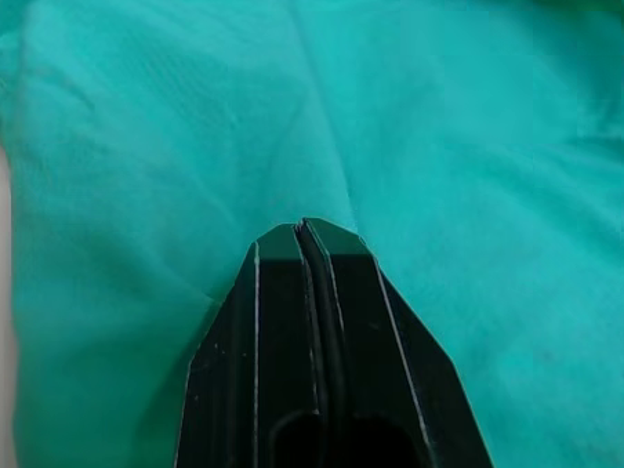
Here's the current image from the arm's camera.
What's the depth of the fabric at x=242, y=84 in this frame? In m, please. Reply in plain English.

The distance from the camera to the fabric at x=242, y=84 is 0.119 m.

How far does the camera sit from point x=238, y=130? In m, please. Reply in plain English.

The range from the camera to point x=238, y=130 is 0.113 m.

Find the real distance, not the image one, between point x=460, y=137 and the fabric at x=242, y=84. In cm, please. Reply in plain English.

The direct distance between point x=460, y=137 and the fabric at x=242, y=84 works out to 5.3 cm.

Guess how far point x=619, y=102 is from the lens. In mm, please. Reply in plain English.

Along the camera's viewing axis, point x=619, y=102 is 148 mm out.

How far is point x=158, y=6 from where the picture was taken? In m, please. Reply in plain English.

The estimated depth of point x=158, y=6 from the camera is 0.133 m.

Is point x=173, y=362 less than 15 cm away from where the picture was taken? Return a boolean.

true

